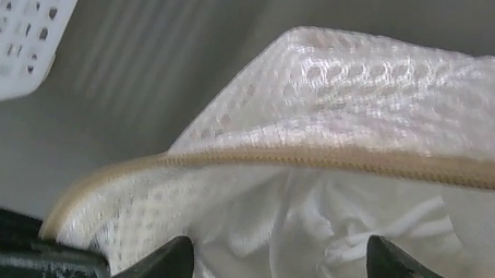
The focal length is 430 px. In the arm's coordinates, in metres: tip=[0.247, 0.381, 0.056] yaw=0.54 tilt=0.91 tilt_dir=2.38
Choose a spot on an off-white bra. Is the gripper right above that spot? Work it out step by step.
Off-white bra: at (318, 270)
Going straight down, the gripper lands at: (302, 236)
Gap right in the picture ≈ 0.007 m
Gap up in the picture ≈ -0.014 m
Picture right, in the arm's axes = (cos(yaw), sin(yaw)) = (cos(0.54), sin(0.54)) = (0.858, 0.514)
Picture up, in the arm's axes = (-sin(yaw), cos(yaw)) = (-0.514, 0.858)
Move = gap right * picture right + gap up * picture up = 0.007 * (0.858, 0.514) + (-0.014) * (-0.514, 0.858) = (0.013, -0.008) m
Goal = tip + move = (0.247, 0.381) + (0.013, -0.008) = (0.260, 0.373) m
Distance to move = sqrt(0.013^2 + (-0.008)^2) = 0.015 m
Lined up (within 0.02 m)? 0.015 < 0.02, so yes
